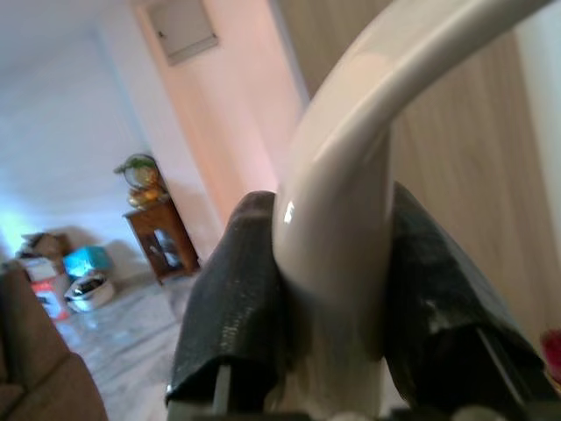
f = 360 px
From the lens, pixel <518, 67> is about 77.3 cm away.
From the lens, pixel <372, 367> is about 7.3 cm away.
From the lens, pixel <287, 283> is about 6.5 cm away.
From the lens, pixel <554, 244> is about 85.6 cm away.
